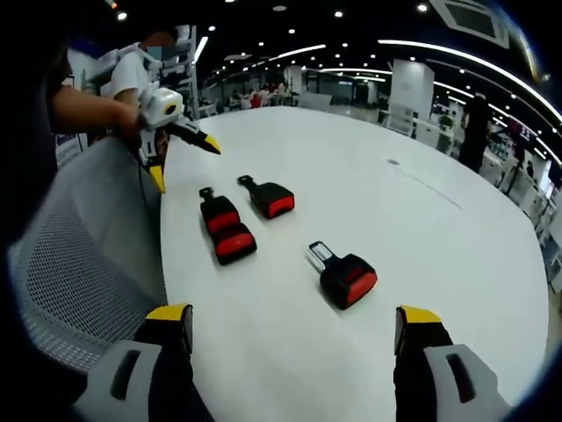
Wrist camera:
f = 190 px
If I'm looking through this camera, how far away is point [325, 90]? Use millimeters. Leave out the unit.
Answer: 4749
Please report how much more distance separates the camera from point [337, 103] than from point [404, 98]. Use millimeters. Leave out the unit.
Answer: 1430
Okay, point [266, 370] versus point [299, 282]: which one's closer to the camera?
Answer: point [266, 370]
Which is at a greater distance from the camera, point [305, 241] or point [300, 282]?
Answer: point [305, 241]
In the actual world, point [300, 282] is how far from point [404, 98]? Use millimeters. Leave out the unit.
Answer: 5376
